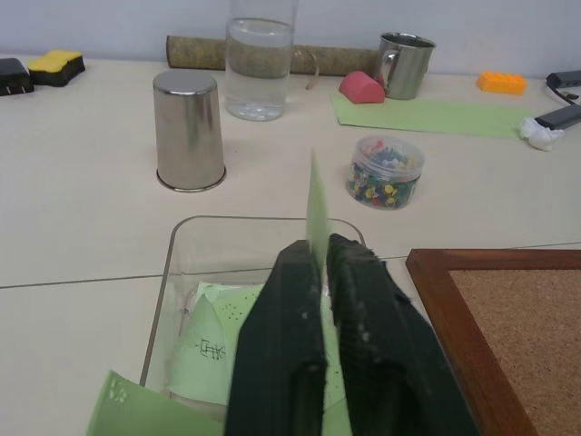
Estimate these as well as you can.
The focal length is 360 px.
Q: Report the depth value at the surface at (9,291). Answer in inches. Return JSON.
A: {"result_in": 8.4}
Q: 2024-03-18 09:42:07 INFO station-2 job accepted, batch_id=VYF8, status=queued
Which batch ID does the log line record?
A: The log line records batch ID VYF8.
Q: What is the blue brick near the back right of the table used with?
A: The brick is orange, not blue.
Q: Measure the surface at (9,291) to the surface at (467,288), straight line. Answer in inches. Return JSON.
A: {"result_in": 11.4}
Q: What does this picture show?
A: A dark gripper holds a piece of pale green paper above a clear tray on a light tabletop, with metal cups, a glass of water and other small items around it.
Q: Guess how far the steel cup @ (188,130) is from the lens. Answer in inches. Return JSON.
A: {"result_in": 10.9}
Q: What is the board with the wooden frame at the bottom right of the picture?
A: A cork board
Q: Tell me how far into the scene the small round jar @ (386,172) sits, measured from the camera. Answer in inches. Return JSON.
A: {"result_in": 11.7}
